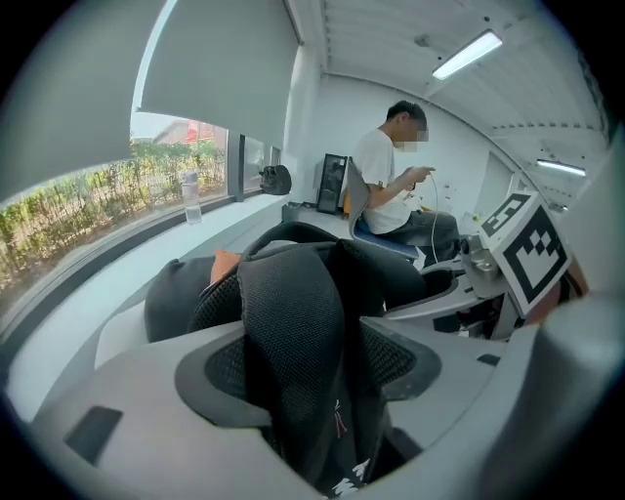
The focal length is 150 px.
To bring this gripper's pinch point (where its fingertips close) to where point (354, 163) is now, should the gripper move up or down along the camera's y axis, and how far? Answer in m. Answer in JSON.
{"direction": "up", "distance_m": 0.482}

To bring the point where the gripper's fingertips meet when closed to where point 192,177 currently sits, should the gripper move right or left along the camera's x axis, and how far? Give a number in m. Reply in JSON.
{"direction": "left", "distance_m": 0.654}

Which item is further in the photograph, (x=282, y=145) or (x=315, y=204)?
(x=315, y=204)

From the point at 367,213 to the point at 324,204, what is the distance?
2366 mm

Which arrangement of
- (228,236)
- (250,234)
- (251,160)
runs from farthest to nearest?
(251,160), (250,234), (228,236)

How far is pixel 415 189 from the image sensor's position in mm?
2841

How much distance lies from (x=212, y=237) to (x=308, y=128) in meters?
2.527

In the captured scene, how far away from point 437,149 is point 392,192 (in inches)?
138.53

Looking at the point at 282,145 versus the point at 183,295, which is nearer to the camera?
the point at 183,295

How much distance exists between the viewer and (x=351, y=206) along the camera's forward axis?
767 millimetres

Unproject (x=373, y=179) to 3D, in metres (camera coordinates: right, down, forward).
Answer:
(0.275, -0.306, 0.616)

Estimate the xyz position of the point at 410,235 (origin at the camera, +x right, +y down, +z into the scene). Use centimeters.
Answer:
(55.8, -5.7, 75.8)

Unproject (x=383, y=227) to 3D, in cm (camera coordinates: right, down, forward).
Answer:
(38.6, -10.3, 76.9)

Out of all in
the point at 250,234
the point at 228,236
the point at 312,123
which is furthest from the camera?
the point at 312,123

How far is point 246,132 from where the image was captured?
1000mm

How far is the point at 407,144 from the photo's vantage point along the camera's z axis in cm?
61.9

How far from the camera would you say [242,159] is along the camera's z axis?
112.8 cm

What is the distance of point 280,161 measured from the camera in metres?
2.013

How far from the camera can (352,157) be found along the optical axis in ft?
2.355

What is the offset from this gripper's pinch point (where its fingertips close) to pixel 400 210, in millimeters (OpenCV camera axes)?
(464, -244, 609)

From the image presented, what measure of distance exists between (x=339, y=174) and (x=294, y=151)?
1079 millimetres

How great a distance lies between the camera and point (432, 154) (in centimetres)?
244.0

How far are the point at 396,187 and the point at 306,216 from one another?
2.129 meters

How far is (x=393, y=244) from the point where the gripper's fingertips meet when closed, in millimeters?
817

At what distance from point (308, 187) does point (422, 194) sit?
8.747 feet

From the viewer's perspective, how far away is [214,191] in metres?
1.103

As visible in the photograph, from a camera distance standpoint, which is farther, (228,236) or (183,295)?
(228,236)
